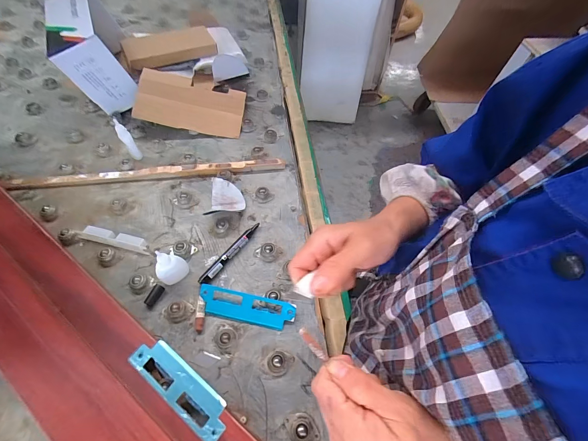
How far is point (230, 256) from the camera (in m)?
0.45
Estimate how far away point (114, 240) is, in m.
0.46
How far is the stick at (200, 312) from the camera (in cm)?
40.5
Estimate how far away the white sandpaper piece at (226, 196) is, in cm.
51.4
